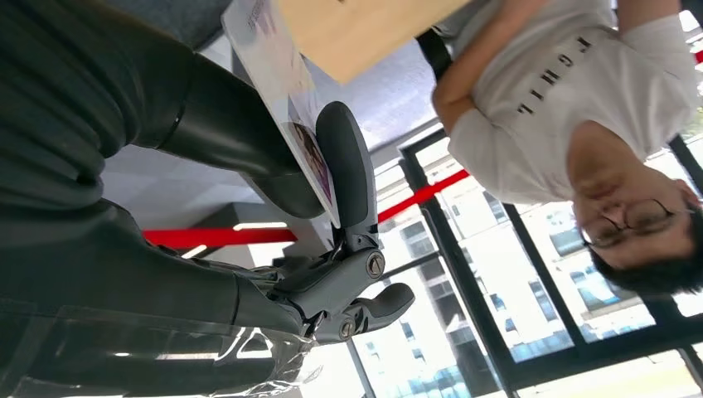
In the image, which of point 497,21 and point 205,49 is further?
point 205,49

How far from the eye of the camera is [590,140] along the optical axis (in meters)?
0.678

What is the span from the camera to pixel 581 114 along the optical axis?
2.299 ft

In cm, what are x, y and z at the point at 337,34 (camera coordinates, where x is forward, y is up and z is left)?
(46.7, 22.2, 1.6)

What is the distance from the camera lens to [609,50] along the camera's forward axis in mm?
688

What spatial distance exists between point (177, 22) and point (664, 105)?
4.404 ft

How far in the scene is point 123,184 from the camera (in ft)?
6.617

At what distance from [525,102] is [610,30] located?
0.208m

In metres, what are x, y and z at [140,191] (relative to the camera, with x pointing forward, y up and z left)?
(2.147, 0.077, 1.270)

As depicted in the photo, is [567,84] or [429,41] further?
[429,41]

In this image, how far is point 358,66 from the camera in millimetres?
552

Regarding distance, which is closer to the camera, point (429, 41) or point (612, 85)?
point (612, 85)

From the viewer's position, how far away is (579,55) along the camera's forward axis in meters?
0.709

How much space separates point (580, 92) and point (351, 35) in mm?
506

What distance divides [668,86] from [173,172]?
7.207ft

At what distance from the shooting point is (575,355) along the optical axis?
9.338 feet

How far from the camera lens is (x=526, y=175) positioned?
0.736 m
